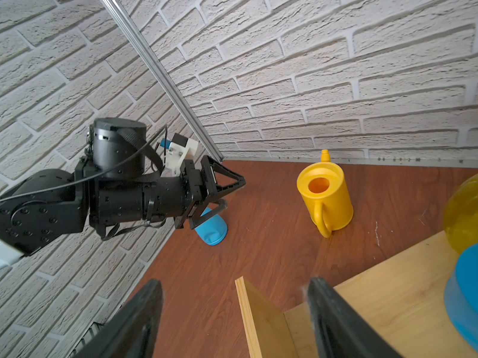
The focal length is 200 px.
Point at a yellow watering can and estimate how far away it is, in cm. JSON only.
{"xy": [321, 184], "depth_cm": 43.7}
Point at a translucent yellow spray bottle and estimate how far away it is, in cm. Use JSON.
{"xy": [474, 218], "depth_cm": 24.0}
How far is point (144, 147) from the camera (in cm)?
24.5
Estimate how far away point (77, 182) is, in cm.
21.8
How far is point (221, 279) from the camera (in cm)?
53.1
